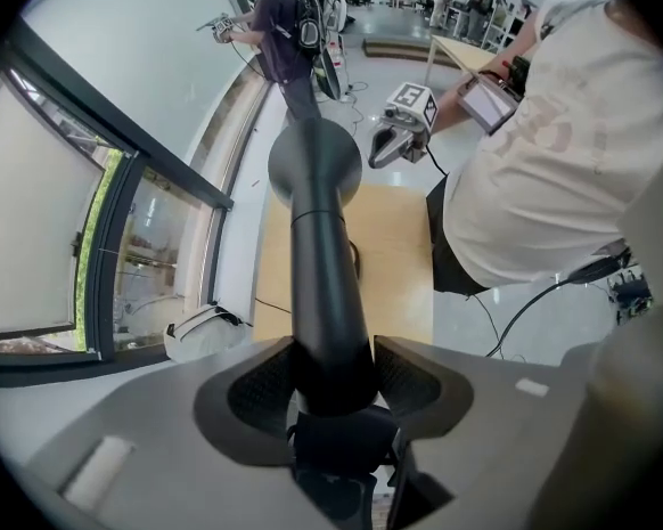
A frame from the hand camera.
### How far is the surface at <430, 318> from me, looking through this camera? I need it in mm.
520

### Compute the norm of the vector from the surface at <430, 318> to the surface at <260, 127>. I need it in mm.
1800

### what's the real distance the surface at <179, 314> to the surface at <269, 279>
I need it in mm.
835

### Tell me the distance between the surface at <177, 215> and the surface at <476, 334>. I need it in mm.
2363

### How far from the camera would you say the surface at <177, 215> is? I need it in mm.
791

### How far back is the surface at <476, 334> relative to the surface at <179, 314>, as seen by the camera? I need it in mm.
295

### I'd like the distance from the camera to the surface at <260, 127>. I need it in mm.
1170

### What depth does the camera see the surface at <269, 279> at? I need it in mm.
600

